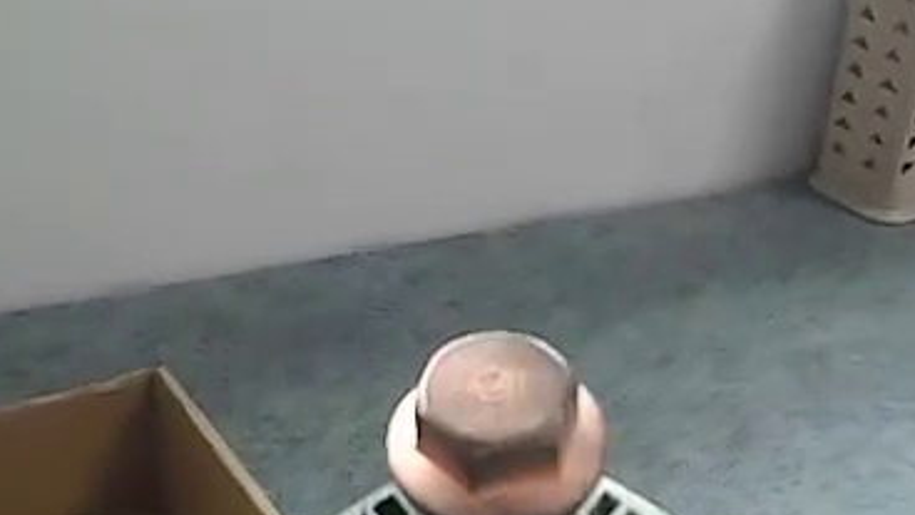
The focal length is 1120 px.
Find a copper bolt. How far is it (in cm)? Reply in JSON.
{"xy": [498, 434], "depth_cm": 10.4}
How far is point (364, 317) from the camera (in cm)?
51.0
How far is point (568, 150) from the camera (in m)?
0.591
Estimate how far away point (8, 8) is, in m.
0.420
